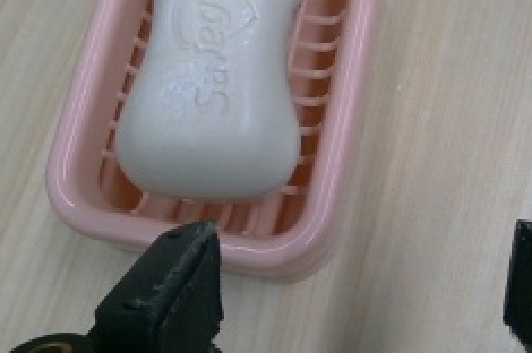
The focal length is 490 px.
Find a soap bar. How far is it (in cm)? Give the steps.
Location: (207, 139)
Endpoints: (141, 65), (285, 78)
Span in pixels = sqrt((285 - 141)**2 + (78 - 65)**2) = 145 px
Physical span ~ 3.8 cm
Depth = focal length * physical span / span in pixels = 490 * 3.8 / 145 = 12.8 cm
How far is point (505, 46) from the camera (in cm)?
17.3
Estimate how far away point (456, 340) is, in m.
0.15
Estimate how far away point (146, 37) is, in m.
0.17
